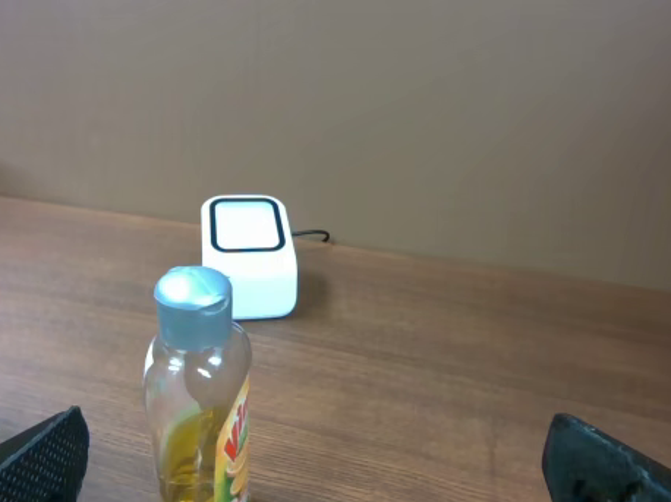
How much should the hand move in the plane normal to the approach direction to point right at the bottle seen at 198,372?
left 0.049 m / down 0.051 m
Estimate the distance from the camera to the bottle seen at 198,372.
0.194 m
